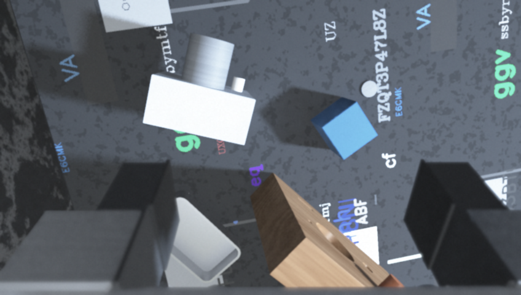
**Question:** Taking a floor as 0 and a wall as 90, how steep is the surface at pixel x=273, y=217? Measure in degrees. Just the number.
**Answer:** 90

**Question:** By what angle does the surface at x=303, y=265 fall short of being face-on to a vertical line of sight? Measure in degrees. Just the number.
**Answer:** 0

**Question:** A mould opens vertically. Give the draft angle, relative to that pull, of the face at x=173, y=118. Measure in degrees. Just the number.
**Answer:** 90

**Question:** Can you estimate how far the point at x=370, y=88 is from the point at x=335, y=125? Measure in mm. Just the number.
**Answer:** 77

